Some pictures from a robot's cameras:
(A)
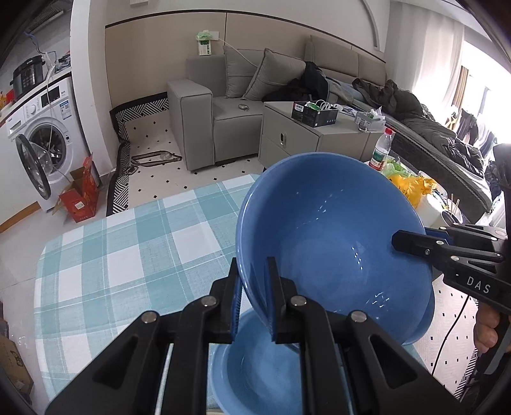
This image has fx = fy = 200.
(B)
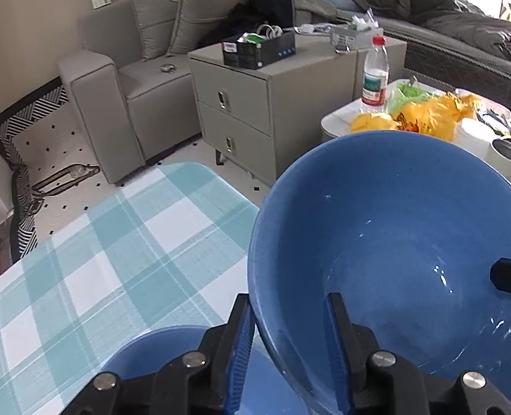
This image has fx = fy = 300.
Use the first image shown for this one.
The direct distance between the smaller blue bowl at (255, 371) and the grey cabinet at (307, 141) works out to 76.5 cm.
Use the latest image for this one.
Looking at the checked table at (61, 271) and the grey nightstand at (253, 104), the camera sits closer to the checked table.
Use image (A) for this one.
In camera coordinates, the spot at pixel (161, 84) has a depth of 127.4 cm.
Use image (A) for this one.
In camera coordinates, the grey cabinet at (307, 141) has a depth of 73.7 cm.
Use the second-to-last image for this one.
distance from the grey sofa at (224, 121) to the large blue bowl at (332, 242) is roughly 107.0 cm
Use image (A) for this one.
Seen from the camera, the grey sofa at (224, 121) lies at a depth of 106.1 cm.
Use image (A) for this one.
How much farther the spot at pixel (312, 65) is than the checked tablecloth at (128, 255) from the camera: 94.7 cm.
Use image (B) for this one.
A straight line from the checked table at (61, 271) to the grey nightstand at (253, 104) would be 62.6 cm long.
